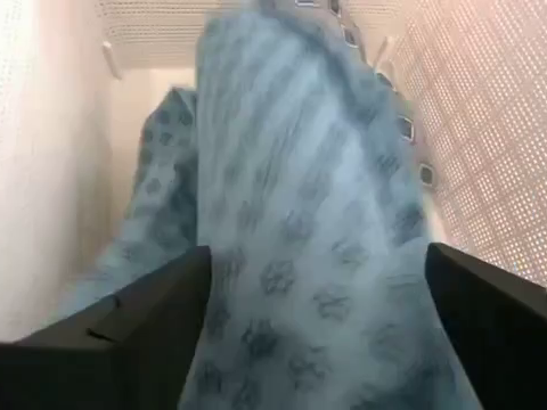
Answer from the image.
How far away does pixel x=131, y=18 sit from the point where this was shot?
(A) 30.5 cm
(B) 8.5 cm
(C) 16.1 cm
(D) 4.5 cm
(A) 30.5 cm
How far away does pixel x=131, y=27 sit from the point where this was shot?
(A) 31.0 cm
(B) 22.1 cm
(A) 31.0 cm
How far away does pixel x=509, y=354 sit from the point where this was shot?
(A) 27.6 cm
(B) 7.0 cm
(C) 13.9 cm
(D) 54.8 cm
(B) 7.0 cm
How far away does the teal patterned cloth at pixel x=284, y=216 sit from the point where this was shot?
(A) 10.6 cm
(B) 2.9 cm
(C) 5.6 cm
(A) 10.6 cm
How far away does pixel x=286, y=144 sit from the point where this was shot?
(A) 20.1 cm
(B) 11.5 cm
(B) 11.5 cm
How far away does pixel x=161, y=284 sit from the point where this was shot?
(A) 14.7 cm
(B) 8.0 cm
(B) 8.0 cm
